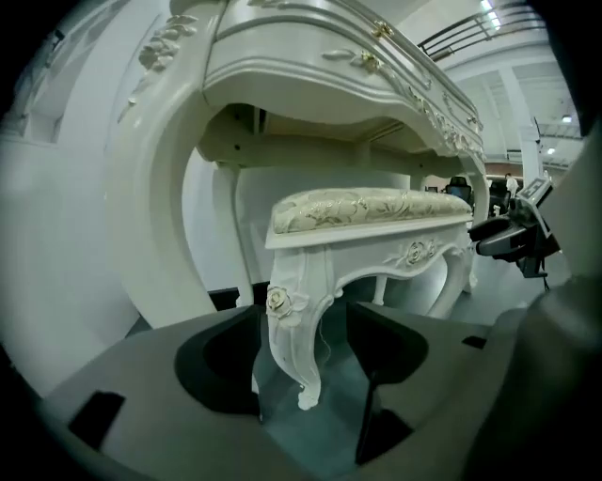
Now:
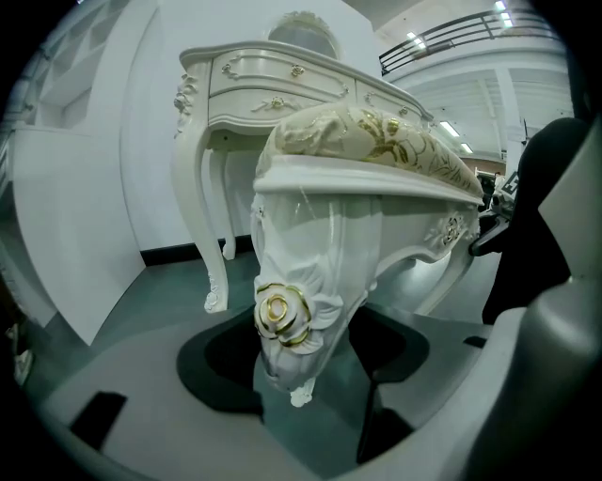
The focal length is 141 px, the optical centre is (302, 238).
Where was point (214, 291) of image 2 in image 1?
hidden
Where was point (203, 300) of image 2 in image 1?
hidden
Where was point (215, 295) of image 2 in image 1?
hidden
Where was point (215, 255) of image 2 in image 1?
hidden
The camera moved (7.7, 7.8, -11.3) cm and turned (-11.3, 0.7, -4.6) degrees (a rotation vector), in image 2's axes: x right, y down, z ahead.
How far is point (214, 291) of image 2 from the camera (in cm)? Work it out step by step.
In image 1: hidden, so can't triangulate
Estimated depth ≈ 38.4 cm
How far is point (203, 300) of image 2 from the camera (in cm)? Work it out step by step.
In image 1: hidden, so can't triangulate
Estimated depth ≈ 47.4 cm
